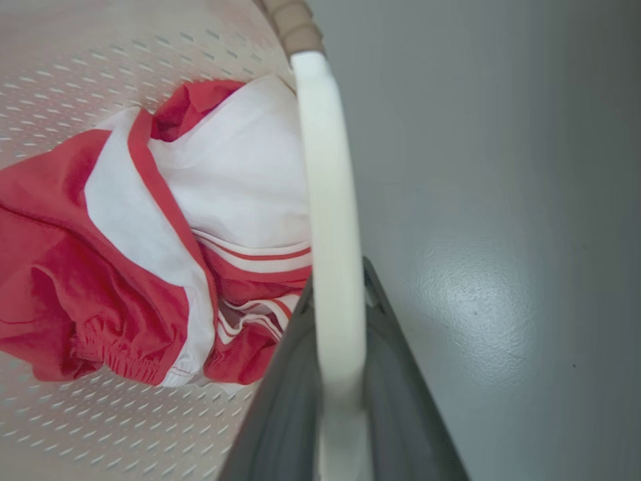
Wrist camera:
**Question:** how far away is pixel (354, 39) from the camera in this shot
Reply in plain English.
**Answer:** Pixel (354, 39) appears at a camera distance of 24.8 cm.

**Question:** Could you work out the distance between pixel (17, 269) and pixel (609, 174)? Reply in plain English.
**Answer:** The straight-line distance between pixel (17, 269) and pixel (609, 174) is 36.8 cm.

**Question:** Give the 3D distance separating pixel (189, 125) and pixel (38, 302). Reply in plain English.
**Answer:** The real-world distance between pixel (189, 125) and pixel (38, 302) is approximately 13.9 cm.

